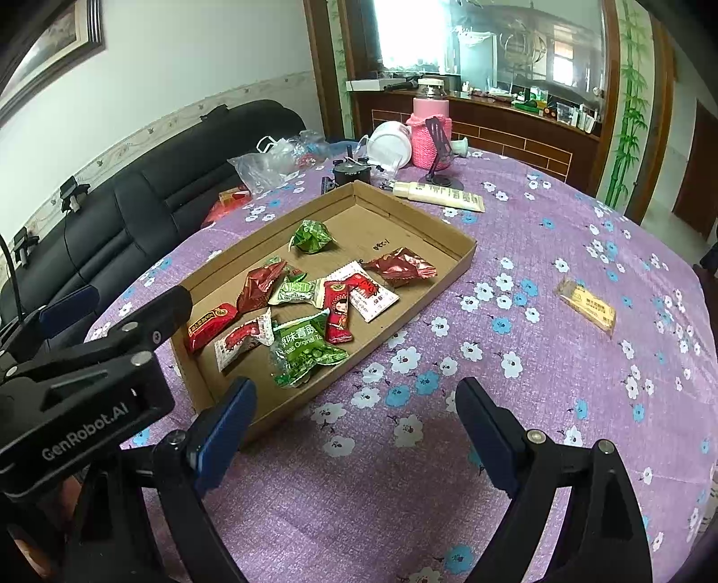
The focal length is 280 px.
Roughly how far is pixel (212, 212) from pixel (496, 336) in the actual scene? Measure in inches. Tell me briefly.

40.3in

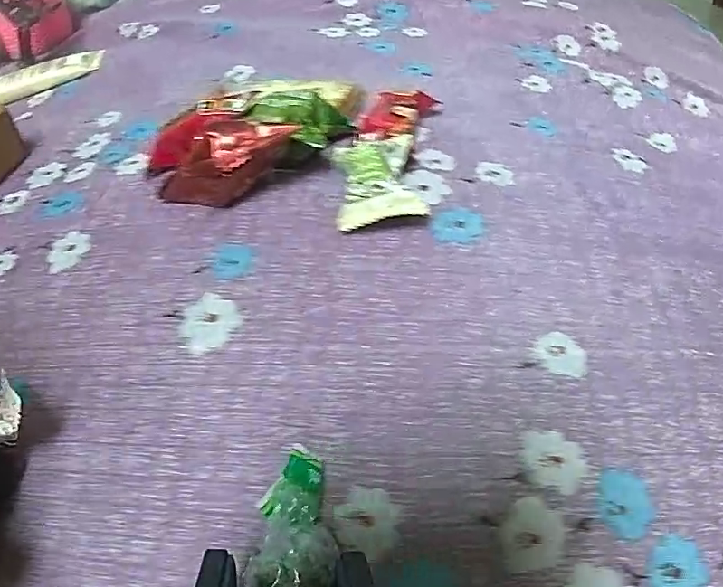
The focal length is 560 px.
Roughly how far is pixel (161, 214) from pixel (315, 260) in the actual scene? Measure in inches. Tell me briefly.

3.2in

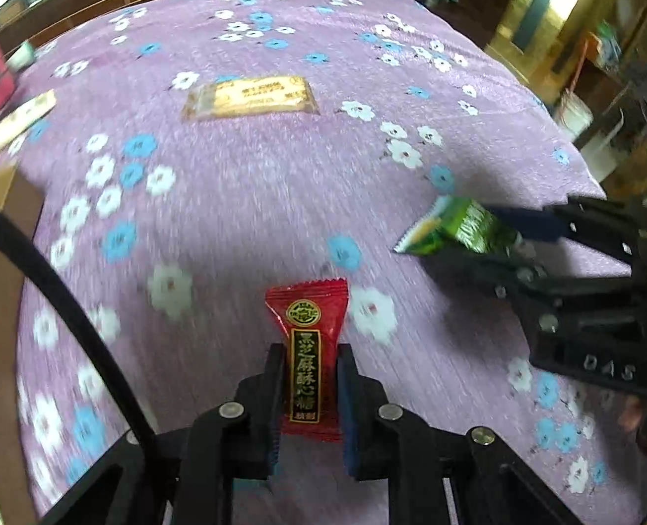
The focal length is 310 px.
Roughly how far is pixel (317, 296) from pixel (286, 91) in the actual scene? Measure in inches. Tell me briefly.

5.9in

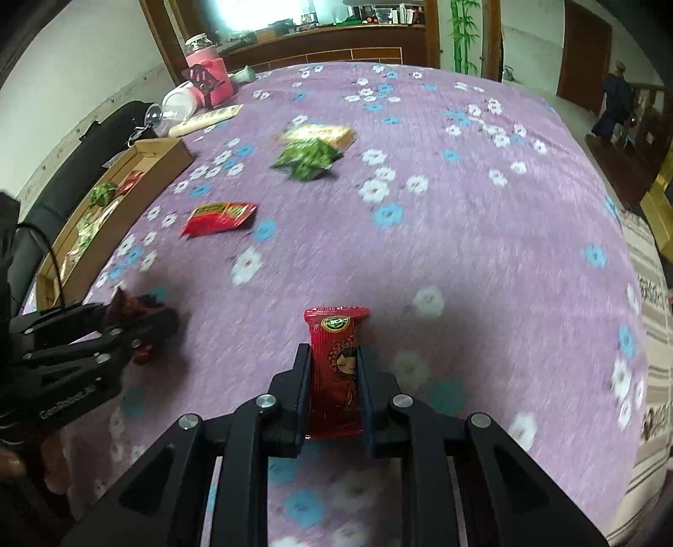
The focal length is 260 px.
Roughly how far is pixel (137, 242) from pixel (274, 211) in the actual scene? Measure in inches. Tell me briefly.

6.3in

